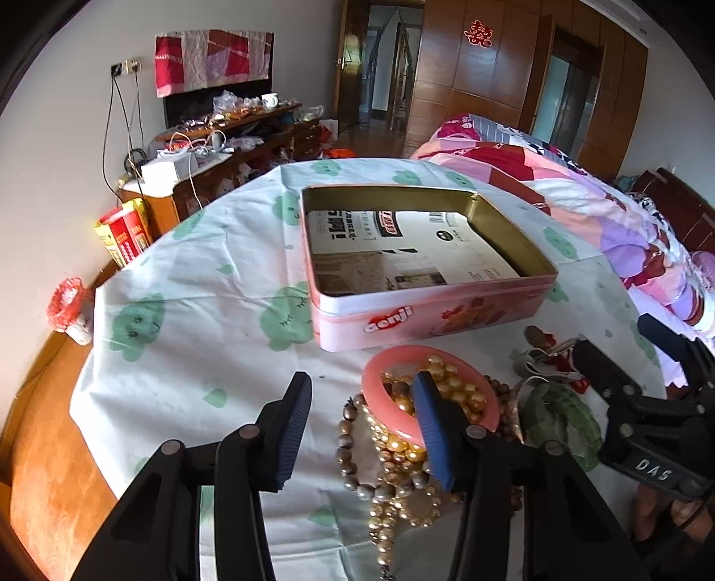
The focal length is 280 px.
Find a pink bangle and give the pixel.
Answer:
[380, 389]

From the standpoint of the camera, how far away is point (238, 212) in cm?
26.0

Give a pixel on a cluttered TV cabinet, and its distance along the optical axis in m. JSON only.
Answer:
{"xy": [215, 148], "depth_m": 0.948}

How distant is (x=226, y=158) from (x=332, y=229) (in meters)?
1.037

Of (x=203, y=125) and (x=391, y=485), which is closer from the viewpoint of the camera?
(x=391, y=485)

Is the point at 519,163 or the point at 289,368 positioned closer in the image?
the point at 289,368

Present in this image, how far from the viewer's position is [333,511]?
0.103 meters

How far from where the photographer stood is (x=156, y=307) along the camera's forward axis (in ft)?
0.522

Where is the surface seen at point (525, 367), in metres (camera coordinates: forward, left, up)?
(0.166, -0.117, -0.042)

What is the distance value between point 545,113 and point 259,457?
4089 mm

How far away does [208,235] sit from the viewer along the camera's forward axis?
0.749 feet

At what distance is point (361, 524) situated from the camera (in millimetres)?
99

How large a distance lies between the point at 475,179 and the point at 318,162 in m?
0.263

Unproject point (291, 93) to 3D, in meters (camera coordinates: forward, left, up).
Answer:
(1.729, 0.576, 1.792)

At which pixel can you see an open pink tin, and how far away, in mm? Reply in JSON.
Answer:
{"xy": [429, 313], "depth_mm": 166}

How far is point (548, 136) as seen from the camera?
94.54 inches

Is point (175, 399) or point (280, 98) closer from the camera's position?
point (175, 399)

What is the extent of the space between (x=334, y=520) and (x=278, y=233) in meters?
0.237

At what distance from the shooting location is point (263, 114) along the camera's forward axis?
3.524 feet

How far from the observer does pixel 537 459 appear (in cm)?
6.1

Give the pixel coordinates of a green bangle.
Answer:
(563, 416)
